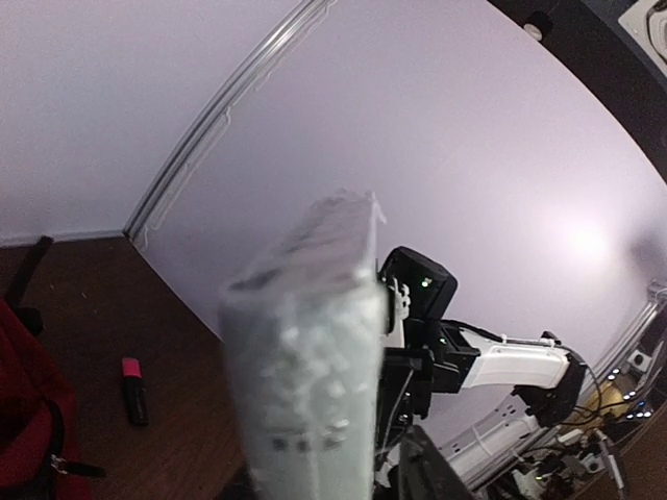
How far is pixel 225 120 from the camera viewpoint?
692mm

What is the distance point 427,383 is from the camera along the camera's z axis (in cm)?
26.9

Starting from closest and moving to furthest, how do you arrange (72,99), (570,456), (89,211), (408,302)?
(408,302), (72,99), (89,211), (570,456)

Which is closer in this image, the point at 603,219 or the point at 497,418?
the point at 497,418

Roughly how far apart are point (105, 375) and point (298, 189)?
48.5cm

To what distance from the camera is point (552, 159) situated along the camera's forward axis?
610 millimetres

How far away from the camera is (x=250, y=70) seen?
65.6cm

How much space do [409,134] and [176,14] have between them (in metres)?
0.475

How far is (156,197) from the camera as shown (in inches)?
28.09

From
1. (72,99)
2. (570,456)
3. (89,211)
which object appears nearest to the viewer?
(72,99)

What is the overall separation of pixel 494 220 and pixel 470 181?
0.292 ft

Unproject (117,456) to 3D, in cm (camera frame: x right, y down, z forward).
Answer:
(-26.3, 23.0, 30.8)

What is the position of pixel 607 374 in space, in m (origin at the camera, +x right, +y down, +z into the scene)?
(0.606, 0.262, 0.618)

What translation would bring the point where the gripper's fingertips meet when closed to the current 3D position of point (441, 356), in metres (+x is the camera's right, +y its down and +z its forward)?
(0.100, 0.046, 0.247)

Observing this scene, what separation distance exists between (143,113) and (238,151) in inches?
8.85

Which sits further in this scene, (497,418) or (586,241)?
(586,241)

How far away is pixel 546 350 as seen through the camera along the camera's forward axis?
0.413 meters

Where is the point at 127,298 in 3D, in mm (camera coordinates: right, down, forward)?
(-384, 68, 545)

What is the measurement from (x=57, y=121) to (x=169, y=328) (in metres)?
0.400

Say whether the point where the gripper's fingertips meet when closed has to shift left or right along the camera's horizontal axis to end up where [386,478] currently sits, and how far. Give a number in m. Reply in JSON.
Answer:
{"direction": "right", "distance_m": 0.083}

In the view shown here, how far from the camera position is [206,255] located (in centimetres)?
72.8

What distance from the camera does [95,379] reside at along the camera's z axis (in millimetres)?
367

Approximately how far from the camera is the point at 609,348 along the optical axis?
62.4 cm

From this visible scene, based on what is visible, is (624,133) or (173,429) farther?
(624,133)

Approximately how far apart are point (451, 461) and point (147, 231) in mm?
785

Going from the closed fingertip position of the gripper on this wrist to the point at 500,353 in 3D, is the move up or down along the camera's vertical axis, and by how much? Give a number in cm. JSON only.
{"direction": "down", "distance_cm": 5.9}

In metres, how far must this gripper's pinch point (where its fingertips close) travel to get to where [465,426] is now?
0.720
